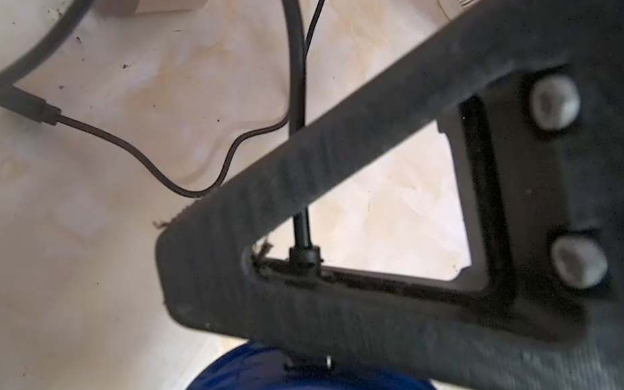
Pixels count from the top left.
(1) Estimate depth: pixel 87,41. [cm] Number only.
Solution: 17.1
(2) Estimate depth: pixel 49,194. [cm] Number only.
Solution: 15.2
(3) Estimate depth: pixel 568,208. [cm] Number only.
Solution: 6.5
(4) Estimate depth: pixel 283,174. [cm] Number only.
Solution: 7.1
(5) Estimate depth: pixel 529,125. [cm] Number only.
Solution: 6.7
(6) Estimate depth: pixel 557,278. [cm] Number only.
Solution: 7.1
